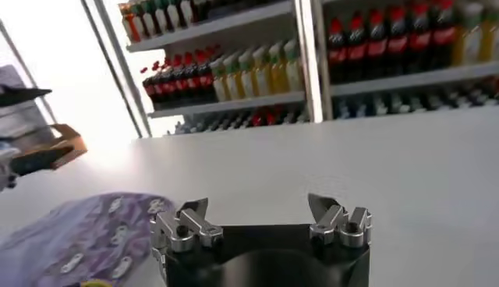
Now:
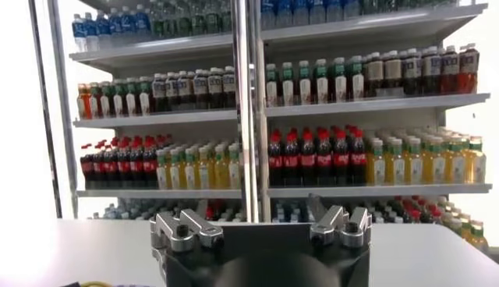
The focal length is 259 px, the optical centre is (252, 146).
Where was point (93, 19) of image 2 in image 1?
out of view
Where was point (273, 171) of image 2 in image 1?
[334, 67]
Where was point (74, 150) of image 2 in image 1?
[132, 75]
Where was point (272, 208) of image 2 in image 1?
[334, 108]
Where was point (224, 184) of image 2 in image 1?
[284, 88]
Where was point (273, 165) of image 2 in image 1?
[335, 60]
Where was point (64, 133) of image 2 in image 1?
[119, 62]
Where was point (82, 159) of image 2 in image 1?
[144, 83]
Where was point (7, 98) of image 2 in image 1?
[62, 35]
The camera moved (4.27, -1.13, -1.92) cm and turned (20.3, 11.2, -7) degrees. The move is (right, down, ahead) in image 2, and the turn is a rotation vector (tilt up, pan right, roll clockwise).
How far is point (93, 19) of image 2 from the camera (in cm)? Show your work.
Same point in image 1: out of view, so can't triangulate
Depth by eye: about 131.7 cm
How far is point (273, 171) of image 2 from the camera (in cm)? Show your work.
Same point in image 1: (334, 67)
Lens distortion: small
Without the rotation = (334, 67) rotated by (-20.3, -11.2, 7) degrees = (281, 169)
Disparity in x = 281 - 273 = 8 px, too small to triangulate
Depth by eye: about 114.1 cm
